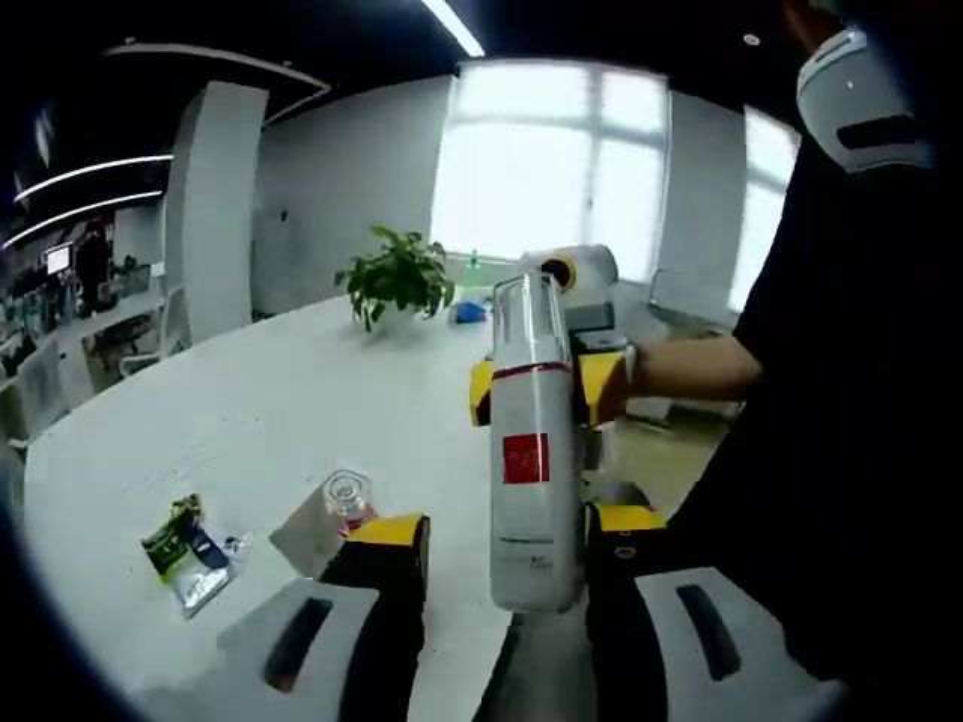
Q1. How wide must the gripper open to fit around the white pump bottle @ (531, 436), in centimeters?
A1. The true width of the white pump bottle @ (531, 436) is 2.7 centimeters.

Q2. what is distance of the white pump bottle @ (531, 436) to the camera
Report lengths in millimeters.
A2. In camera coordinates, the white pump bottle @ (531, 436) has a depth of 96 millimeters.

